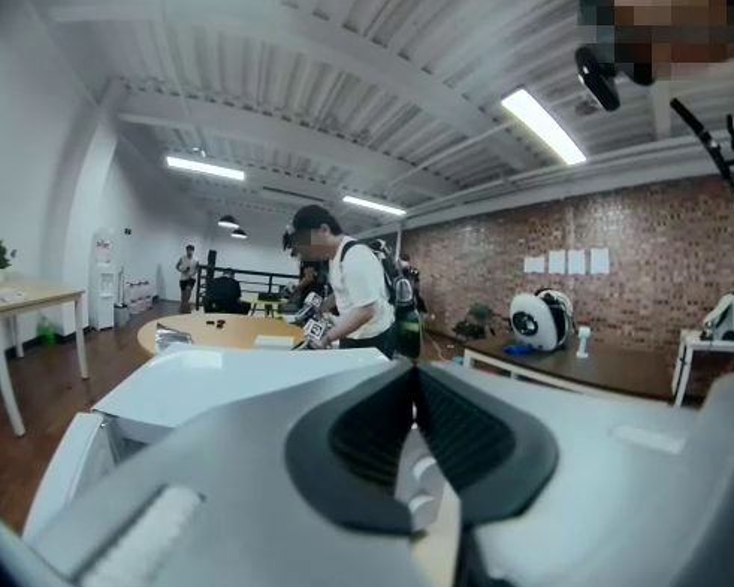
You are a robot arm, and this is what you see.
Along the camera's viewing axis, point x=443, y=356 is 10 ft out.
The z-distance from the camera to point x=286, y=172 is 13 ft.
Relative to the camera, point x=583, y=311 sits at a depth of 6 ft.
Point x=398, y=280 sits 4 ft from the camera.
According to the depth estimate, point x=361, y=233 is 16 ft from the camera.
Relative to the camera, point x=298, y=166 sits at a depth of 12 ft.
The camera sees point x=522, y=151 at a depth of 6 ft.
